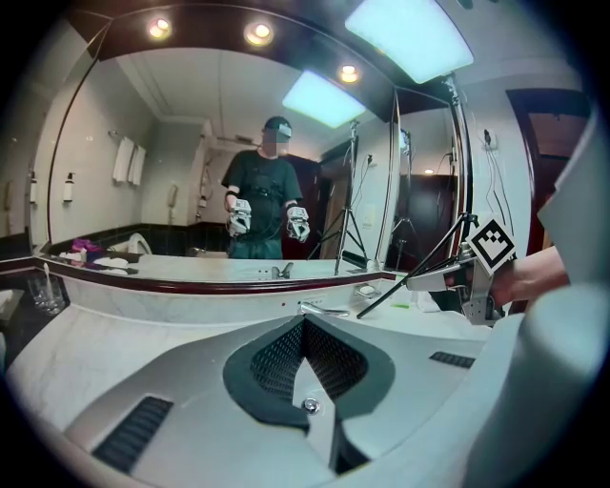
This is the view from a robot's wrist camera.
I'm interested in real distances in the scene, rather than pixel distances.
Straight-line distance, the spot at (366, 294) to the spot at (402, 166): 908mm.
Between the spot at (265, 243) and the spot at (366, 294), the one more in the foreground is the spot at (366, 294).
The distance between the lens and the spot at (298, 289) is 420mm.
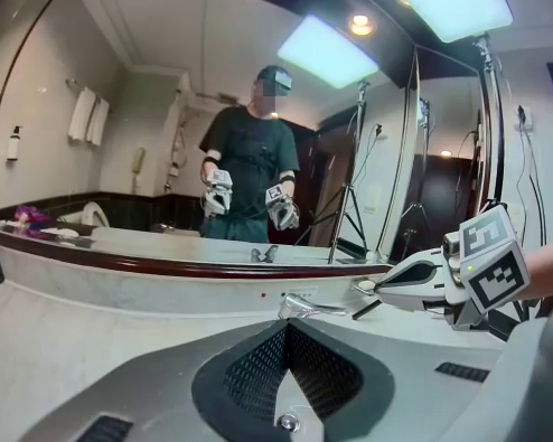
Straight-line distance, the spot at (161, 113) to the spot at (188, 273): 1778mm.
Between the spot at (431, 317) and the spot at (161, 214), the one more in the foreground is the spot at (431, 317).
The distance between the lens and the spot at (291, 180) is 934mm.
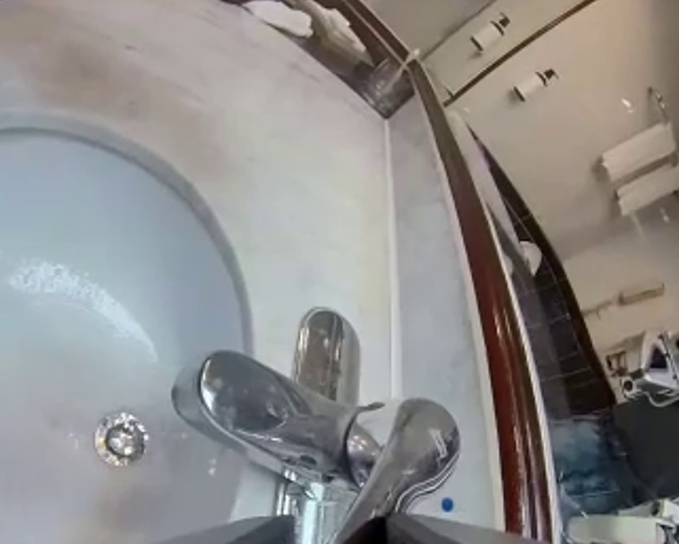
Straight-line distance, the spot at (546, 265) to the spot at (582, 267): 216mm.
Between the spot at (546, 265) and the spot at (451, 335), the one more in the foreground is the spot at (451, 335).
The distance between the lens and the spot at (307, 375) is 244mm.
